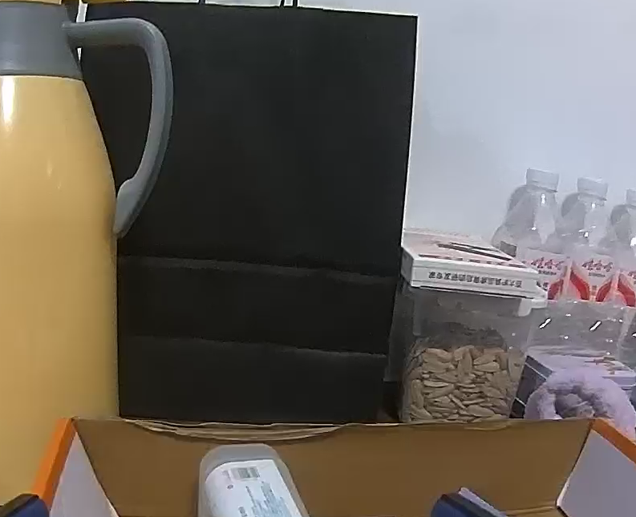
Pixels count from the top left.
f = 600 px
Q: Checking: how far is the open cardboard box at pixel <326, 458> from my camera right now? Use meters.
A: The camera is 0.32 metres from the open cardboard box at pixel <326, 458>.
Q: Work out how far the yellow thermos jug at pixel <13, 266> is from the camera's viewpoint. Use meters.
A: Somewhere near 0.28 metres.
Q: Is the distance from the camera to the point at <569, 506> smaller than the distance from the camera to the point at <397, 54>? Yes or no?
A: Yes
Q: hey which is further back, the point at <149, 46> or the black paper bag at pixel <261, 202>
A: That would be the black paper bag at pixel <261, 202>.
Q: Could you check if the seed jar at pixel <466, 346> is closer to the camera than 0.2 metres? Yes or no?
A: No
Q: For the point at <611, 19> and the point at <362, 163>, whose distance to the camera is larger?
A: The point at <611, 19> is further away.
